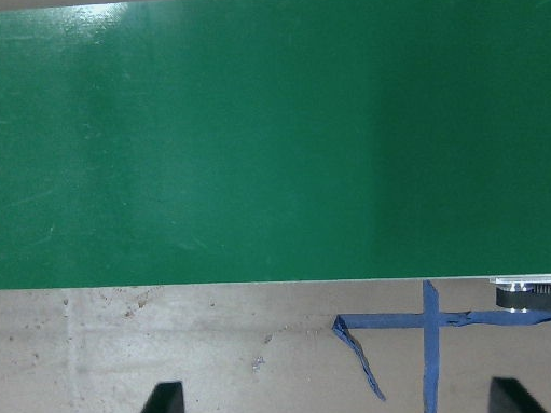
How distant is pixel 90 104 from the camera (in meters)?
0.28

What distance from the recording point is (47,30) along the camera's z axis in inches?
10.71

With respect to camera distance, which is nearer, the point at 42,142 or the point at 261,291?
the point at 42,142

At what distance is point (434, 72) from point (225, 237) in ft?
0.45

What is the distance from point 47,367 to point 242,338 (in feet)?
0.47

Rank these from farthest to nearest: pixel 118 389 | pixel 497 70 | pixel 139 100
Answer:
pixel 118 389 → pixel 139 100 → pixel 497 70

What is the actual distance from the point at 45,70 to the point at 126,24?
2.03 inches

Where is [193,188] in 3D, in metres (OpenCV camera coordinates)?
(-0.044, -0.010, 0.272)

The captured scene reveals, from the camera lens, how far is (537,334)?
1.071 ft

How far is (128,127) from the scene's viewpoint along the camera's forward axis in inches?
10.77

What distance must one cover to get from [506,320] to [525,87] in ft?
0.53

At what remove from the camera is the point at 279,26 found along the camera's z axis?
0.26 meters

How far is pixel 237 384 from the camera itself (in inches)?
13.91

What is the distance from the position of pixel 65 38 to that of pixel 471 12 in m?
0.21

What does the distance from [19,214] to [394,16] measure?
0.745 feet

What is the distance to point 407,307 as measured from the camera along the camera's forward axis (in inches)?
13.18

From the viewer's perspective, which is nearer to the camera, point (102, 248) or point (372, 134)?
point (372, 134)

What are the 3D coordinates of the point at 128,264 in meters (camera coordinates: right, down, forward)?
(-0.080, 0.032, 0.277)

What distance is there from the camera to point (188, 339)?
1.163ft

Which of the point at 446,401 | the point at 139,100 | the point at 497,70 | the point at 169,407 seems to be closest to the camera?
the point at 169,407

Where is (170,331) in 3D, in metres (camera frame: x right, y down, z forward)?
(-0.073, 0.088, 0.355)

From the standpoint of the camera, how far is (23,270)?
0.28m

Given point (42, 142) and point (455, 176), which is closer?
point (455, 176)
